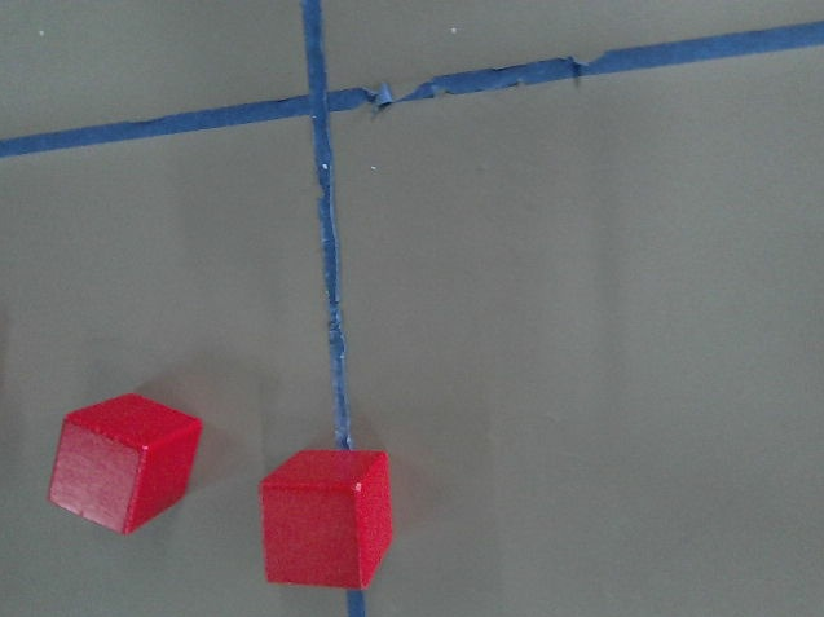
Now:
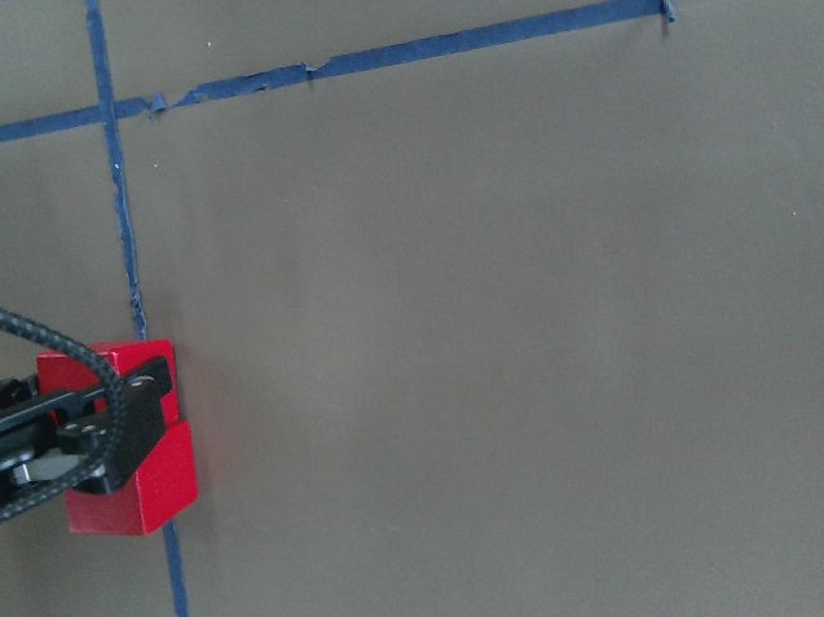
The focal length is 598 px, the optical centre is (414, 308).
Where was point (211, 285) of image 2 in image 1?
[431, 308]
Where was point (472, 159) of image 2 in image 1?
[778, 178]
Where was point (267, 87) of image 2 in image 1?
[521, 82]
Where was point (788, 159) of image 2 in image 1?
out of view
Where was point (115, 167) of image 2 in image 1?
[323, 167]
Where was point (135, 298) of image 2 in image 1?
[335, 318]
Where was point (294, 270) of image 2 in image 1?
[537, 297]
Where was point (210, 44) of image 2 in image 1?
[453, 30]
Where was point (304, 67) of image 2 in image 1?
[571, 61]
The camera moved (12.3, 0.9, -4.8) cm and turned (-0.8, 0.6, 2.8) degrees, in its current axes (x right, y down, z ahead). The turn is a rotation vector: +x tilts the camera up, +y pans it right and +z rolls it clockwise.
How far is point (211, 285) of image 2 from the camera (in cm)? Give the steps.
Same point in image 1: (431, 308)
Lens distortion: small
Without the rotation = (431, 308) rotated by (0.8, -0.6, -2.8) degrees = (425, 299)
Parallax in x = 425 - 211 = 214 px
Pixels from centre = 425 - 414 = 11 px
Depth = (focal length * move right - pixels from centre * move ahead) / parallax = (598 * 12.3 - 11 * (-4.8)) / 214 = (7355.4 - (-52.8)) / 214 = 7408.2 / 214 = 34.6 cm
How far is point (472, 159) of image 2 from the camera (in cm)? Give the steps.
Same point in image 1: (778, 178)
Lens distortion: small
Without the rotation = (778, 178) rotated by (0.8, -0.6, -2.8) degrees = (764, 153)
Parallax in x = 764 - 472 = 292 px
Pixels from centre = 764 - 414 = 350 px
Depth = (focal length * move right - pixels from centre * move ahead) / parallax = (598 * 12.3 - 350 * (-4.8)) / 292 = (7355.4 - (-1680)) / 292 = 9035.4 / 292 = 30.9 cm
